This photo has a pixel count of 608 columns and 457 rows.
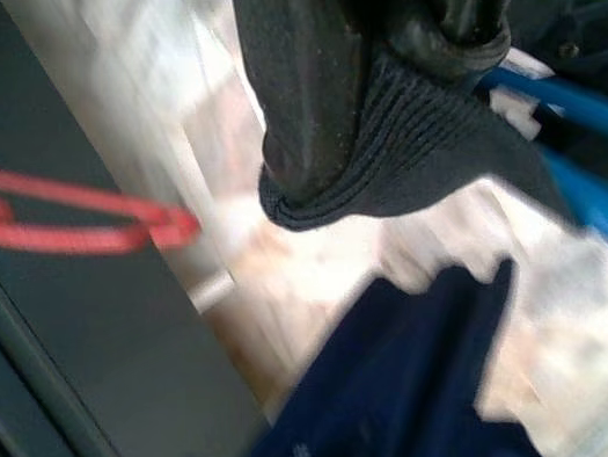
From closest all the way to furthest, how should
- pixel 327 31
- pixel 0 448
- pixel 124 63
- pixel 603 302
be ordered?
1. pixel 327 31
2. pixel 603 302
3. pixel 0 448
4. pixel 124 63

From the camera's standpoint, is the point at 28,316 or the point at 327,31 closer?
the point at 327,31

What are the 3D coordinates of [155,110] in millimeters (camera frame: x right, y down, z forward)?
(-380, -302, 1211)

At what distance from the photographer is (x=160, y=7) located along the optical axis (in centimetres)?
106.5

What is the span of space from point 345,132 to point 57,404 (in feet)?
3.332

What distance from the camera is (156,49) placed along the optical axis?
1.121m

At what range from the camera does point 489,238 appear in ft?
2.824

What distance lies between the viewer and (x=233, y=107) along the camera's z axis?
106.6 centimetres

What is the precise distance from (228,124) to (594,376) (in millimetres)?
929

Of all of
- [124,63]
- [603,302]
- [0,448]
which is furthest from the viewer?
[124,63]

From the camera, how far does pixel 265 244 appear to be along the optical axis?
1187 mm

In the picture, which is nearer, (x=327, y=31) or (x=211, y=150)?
(x=327, y=31)

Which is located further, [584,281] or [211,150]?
[211,150]

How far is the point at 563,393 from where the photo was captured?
2.931 feet

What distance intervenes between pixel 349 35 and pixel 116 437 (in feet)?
3.227

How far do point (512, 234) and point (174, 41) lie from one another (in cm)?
84.9

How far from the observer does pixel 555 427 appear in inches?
36.22

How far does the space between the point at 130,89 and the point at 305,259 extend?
2.090 ft

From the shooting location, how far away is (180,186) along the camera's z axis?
128.0cm

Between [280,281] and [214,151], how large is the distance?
36.7 centimetres

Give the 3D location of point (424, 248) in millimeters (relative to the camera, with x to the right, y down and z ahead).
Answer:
(247, 41, 942)

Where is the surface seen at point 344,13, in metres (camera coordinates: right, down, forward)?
(0.006, -0.033, 0.070)

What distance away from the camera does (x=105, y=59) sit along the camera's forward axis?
123.2 centimetres
